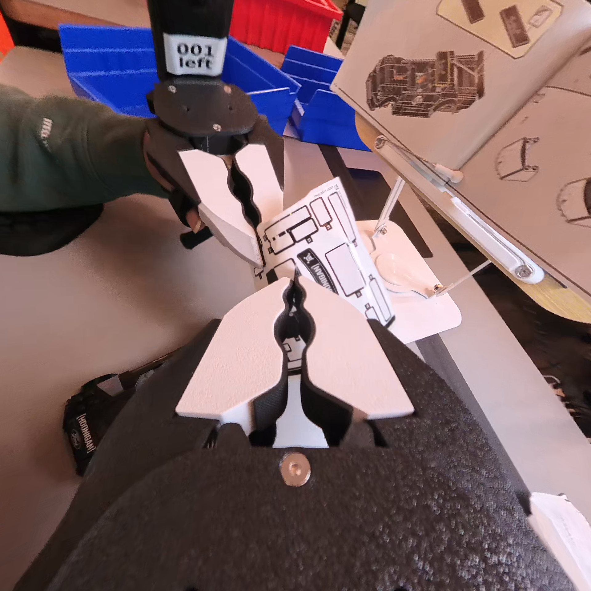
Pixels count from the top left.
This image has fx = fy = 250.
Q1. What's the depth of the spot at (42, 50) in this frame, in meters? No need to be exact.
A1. ~0.47 meters

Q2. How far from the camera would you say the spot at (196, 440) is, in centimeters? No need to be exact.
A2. ~6 centimeters

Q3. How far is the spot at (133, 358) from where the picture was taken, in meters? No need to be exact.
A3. ~0.24 meters

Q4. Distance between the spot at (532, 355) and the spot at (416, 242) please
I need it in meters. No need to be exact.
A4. ~1.54 meters

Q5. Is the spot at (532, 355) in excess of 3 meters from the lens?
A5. no

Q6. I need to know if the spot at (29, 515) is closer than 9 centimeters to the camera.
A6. no

